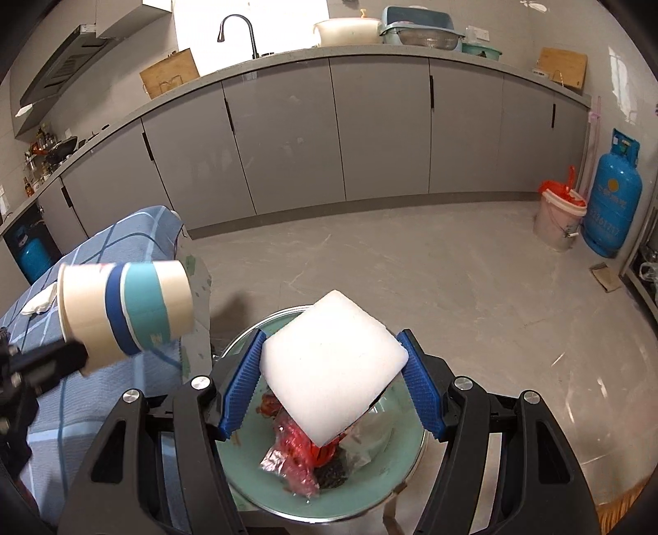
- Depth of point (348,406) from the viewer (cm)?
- 8.8 cm
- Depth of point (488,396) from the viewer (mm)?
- 64 mm
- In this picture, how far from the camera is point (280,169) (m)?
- 1.031 m
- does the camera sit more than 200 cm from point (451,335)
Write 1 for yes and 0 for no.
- 0
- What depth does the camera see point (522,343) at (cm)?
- 58.9 cm
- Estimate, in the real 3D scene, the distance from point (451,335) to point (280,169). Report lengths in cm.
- 92.2 cm
